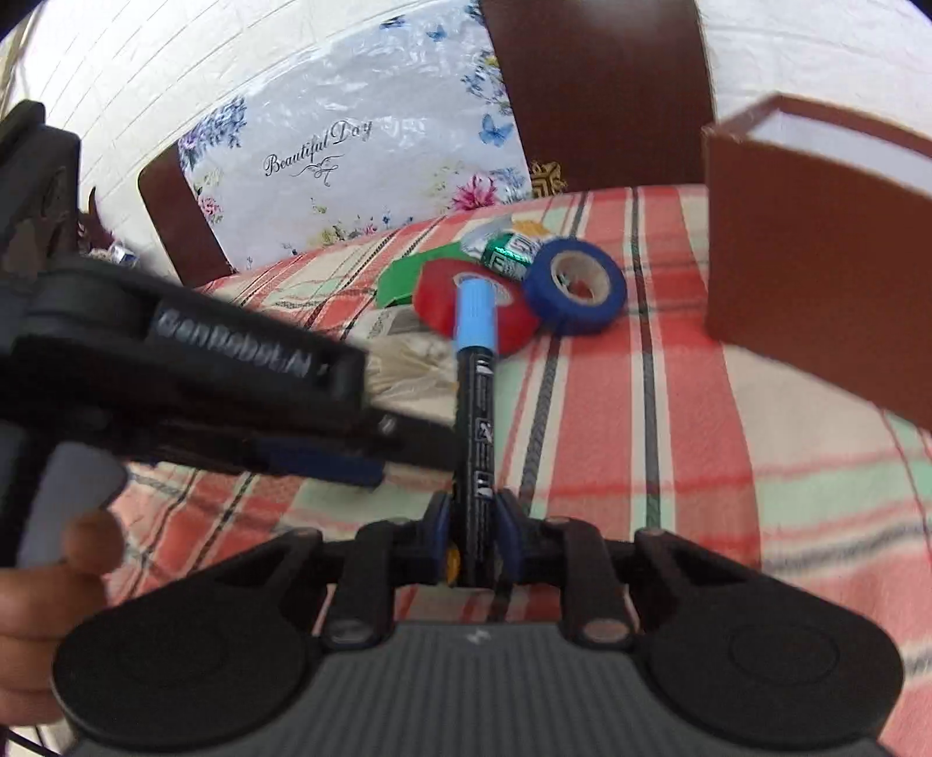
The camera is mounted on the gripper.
the tape roll near (574,287) span across: 5.1 centimeters.
the brown box near (820,195) compared to the tape roll near (574,287), nearer: The brown box.
